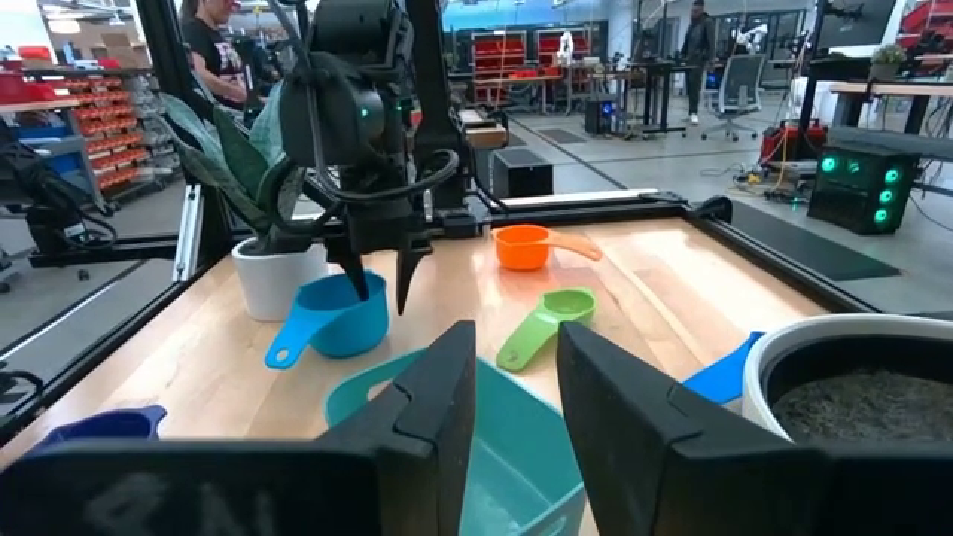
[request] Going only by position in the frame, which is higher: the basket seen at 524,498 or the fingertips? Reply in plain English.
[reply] The fingertips are higher in the frame.
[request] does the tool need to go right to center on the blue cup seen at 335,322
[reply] No
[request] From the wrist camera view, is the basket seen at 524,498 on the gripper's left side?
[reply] No
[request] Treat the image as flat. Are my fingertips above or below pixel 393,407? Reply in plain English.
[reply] In the image, the fingertips are above pixel 393,407.
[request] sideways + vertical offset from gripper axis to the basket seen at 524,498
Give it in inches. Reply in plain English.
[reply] To center the basket seen at 524,498 on the tool axis, the gripper moves 0.7 inches to the right and 6.6 inches down.
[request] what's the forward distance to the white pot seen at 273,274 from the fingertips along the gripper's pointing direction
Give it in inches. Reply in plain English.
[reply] Along where the gripper points, the separation between its tips and the white pot seen at 273,274 is 14.5 inches.
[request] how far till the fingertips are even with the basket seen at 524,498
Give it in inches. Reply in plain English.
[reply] In the pointing direction, the distance still to close between the jaws and the basket seen at 524,498 is 4.7 inches.
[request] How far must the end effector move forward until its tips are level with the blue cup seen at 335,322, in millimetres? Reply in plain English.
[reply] In the pointing direction, the distance still to close between the jaws and the blue cup seen at 335,322 is 284 millimetres.
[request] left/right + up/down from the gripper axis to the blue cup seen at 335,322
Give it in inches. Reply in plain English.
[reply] Aligning the claw with the blue cup seen at 335,322 in the gripper's own frame takes 5.3 inches to the left and 5.4 inches down.
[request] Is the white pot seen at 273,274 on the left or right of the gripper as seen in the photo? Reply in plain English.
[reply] With respect to the fingers, the white pot seen at 273,274 is located on the left.
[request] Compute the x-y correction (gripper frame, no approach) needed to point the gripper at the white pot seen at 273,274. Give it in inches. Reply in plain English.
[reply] The sideways and vertical offset from the gripper's axis to the white pot seen at 273,274 is 8.8 inches to the left and 4.9 inches down.
